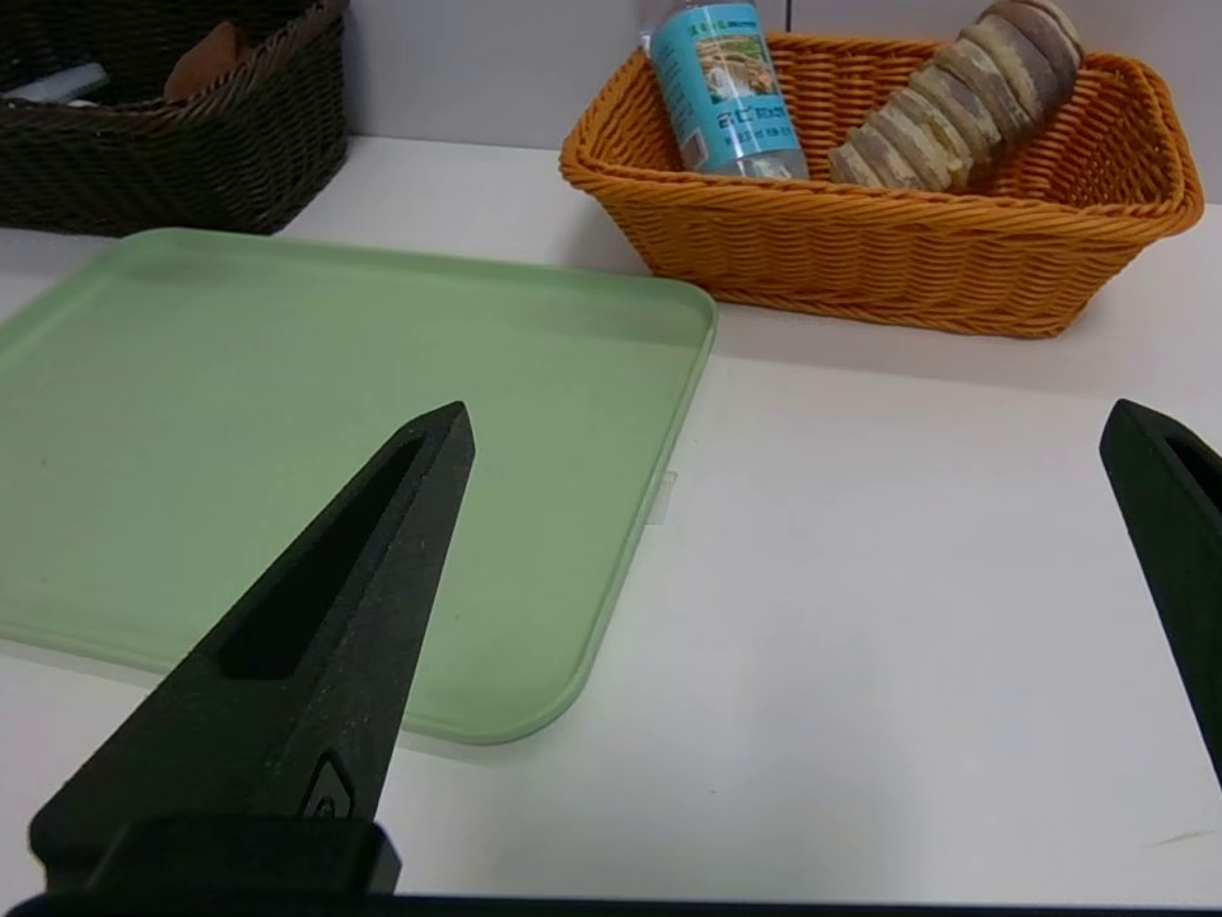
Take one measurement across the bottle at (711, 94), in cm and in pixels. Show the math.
Real size ≈ 6.0 cm
Edge pixels: (668, 109), (775, 74)
Apparent size = √((775 − 668)² + (109 − 74)²) = 113 px
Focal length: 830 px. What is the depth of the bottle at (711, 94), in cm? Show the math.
Depth = focal length × real size ÷ apparent size = 830 × 6.0 ÷ 113 = 44.1 cm
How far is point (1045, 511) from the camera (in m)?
0.351
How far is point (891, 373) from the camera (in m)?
0.416
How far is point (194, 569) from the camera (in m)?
0.334
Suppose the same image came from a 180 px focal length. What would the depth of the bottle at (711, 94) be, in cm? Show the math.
Depth = focal length × real size ÷ apparent size = 180 × 6.0 ÷ 113 = 9.6 cm
